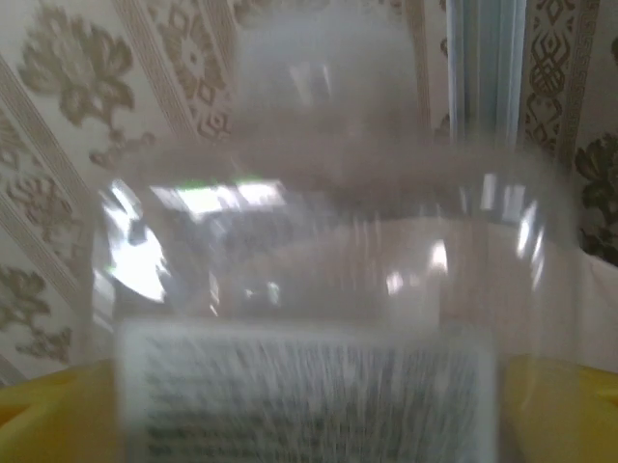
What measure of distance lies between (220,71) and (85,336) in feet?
0.865

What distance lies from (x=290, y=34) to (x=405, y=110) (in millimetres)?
115

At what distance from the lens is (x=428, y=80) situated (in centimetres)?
31.1

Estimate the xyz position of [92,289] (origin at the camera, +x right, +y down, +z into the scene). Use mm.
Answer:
(-188, 50, 320)

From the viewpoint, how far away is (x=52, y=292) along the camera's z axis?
311mm

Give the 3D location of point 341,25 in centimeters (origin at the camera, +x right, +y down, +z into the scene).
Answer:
(2.1, -14.9, 27.1)

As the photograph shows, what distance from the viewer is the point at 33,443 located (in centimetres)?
6.4

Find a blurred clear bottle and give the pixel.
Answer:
(309,251)

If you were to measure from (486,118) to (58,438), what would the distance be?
338 mm

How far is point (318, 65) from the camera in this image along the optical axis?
0.918 ft

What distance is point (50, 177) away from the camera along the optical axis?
10.52 inches

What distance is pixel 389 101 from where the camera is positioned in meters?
0.310

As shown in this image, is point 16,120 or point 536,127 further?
point 536,127

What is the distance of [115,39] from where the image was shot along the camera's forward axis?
238 mm

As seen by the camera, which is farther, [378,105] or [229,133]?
[378,105]

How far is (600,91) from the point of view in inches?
9.12

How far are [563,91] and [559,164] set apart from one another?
0.180 ft

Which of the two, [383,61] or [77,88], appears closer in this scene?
[77,88]
